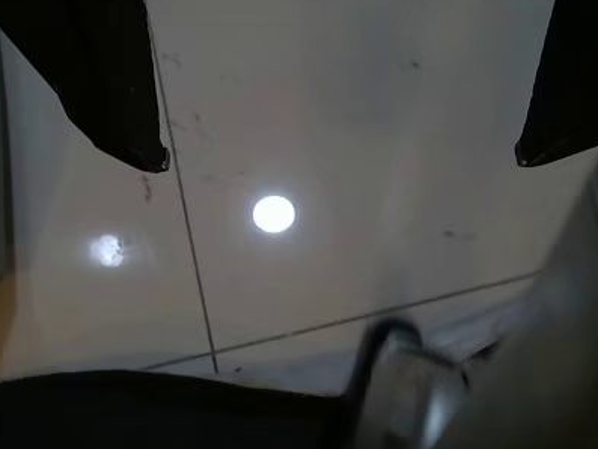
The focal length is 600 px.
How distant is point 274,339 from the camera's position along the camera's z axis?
0.64m

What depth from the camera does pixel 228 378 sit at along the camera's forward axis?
61.8cm

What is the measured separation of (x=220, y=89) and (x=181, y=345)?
311mm

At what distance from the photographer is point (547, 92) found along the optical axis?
0.11 metres

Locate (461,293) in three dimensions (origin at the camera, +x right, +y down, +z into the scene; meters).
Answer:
(0.177, 0.074, 0.661)

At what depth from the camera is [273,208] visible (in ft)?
2.26

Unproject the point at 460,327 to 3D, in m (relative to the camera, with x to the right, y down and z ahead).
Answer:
(0.171, 0.110, 0.645)

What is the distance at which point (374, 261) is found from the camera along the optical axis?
26.43 inches

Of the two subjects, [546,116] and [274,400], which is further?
[274,400]

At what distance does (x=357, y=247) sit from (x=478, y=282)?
13.6 cm

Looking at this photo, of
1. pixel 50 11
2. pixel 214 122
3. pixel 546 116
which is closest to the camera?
pixel 50 11

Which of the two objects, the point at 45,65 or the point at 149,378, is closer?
the point at 45,65

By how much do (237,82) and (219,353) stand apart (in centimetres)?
32.9

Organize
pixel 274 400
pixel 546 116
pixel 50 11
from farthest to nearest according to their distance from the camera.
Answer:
pixel 274 400
pixel 546 116
pixel 50 11

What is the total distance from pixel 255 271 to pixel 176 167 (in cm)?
15.5

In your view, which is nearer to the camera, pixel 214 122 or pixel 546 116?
pixel 546 116

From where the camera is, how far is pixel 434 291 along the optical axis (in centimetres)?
66.0

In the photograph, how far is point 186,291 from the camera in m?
0.65

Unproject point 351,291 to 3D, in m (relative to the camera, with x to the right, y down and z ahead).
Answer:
(0.057, 0.073, 0.657)

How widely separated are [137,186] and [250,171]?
0.13 m

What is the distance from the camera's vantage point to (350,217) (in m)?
0.69

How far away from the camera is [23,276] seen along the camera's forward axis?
64.8cm

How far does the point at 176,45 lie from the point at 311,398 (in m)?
0.46
